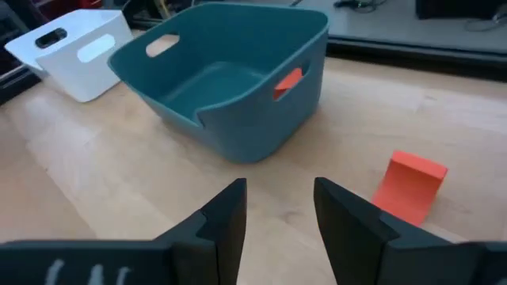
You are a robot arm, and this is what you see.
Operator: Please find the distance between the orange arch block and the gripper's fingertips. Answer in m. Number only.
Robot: 0.095
